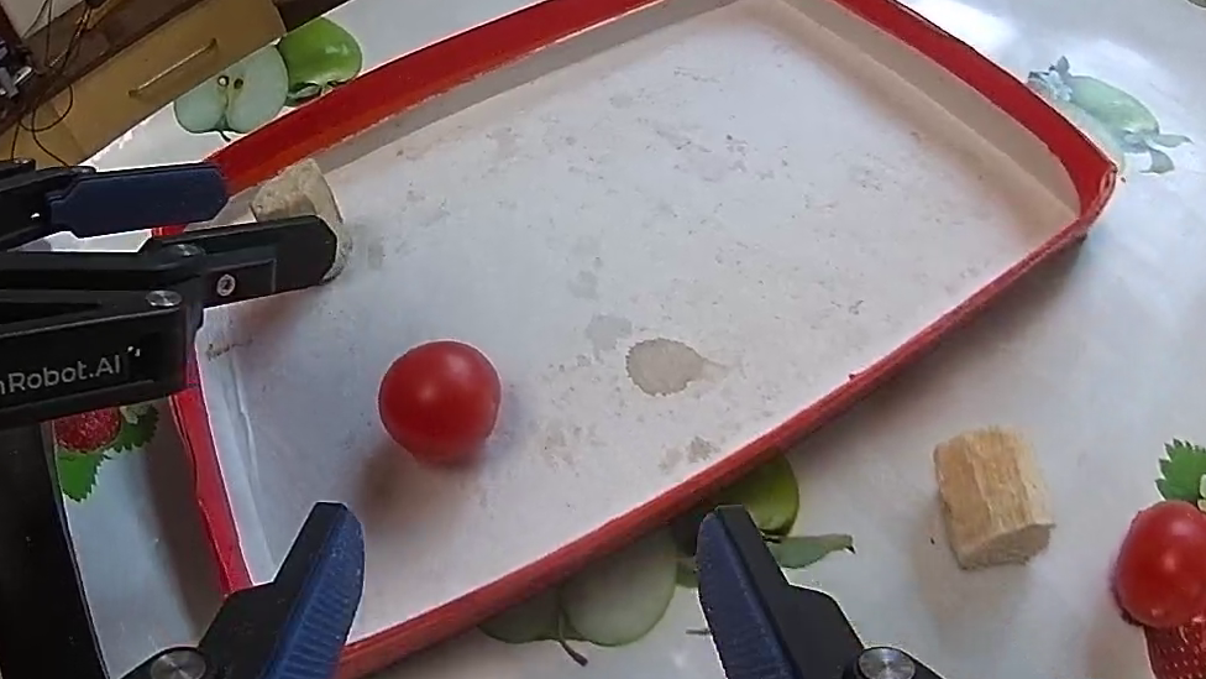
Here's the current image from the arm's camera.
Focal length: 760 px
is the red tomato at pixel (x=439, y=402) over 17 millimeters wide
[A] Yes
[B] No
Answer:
[A] Yes
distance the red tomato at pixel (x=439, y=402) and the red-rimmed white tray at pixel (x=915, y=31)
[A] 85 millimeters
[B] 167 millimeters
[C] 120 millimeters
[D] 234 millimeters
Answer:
[D] 234 millimeters
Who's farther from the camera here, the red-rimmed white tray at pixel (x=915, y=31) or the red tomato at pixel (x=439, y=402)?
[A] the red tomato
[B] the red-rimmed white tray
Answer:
[B] the red-rimmed white tray
